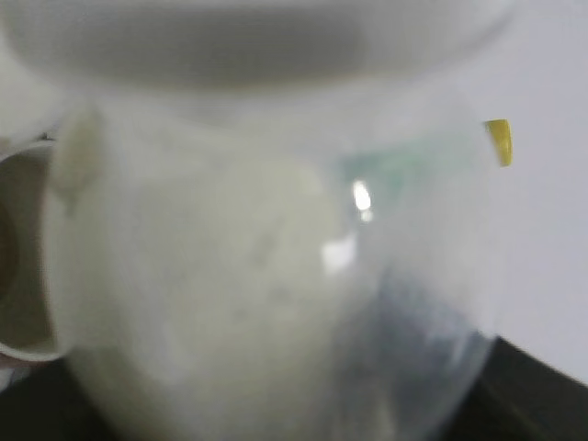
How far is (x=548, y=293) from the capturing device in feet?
0.998

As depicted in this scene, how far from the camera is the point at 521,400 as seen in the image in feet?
0.215

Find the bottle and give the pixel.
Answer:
[267,277]

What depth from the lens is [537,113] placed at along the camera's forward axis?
0.988ft

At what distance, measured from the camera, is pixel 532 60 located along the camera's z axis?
0.990 feet

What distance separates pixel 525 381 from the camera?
70 millimetres
